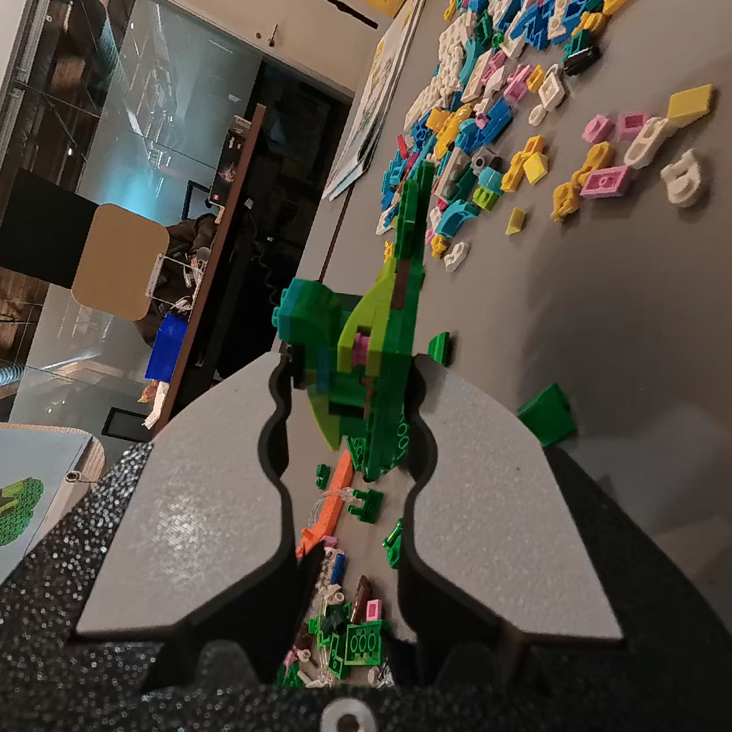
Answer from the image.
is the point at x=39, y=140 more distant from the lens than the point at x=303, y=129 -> no
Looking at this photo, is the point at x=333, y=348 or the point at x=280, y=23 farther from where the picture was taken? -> point at x=280, y=23
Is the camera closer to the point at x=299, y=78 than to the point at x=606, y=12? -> no
